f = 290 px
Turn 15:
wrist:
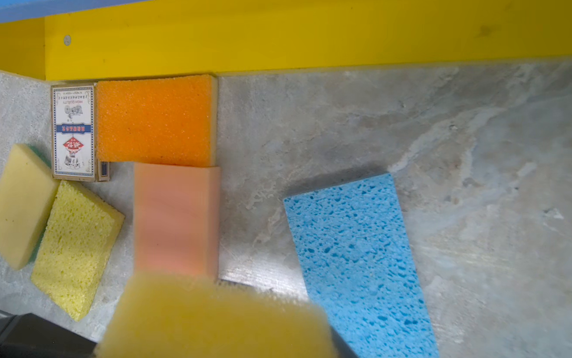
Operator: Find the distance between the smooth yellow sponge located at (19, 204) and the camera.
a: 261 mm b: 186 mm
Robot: a
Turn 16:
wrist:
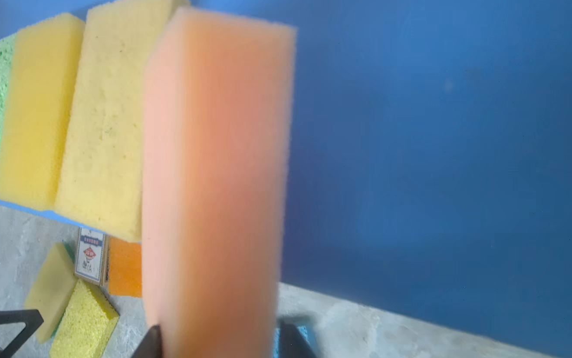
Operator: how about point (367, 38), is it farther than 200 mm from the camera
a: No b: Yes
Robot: a
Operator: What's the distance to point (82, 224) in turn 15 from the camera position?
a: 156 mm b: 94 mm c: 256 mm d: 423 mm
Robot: c
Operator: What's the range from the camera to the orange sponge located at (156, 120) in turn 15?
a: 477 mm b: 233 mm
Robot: b
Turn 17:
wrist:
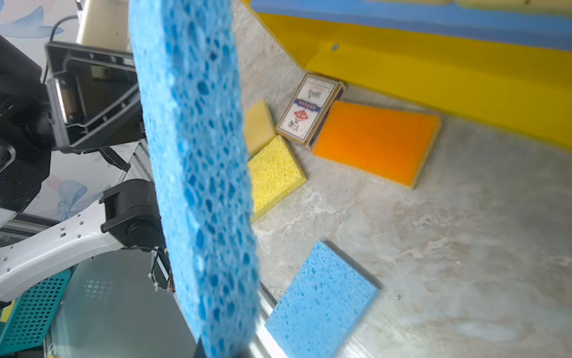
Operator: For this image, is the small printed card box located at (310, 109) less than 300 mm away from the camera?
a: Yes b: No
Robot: b
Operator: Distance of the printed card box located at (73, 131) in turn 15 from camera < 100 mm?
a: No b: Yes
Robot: a
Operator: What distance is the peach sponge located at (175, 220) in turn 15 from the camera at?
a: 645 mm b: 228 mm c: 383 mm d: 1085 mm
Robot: b
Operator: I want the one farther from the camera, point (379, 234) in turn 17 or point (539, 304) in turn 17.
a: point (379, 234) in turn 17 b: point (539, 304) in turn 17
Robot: a
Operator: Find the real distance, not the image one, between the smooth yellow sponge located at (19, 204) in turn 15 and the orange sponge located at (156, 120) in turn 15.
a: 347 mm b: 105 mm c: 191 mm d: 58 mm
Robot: c
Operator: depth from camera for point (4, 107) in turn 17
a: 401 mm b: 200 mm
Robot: b
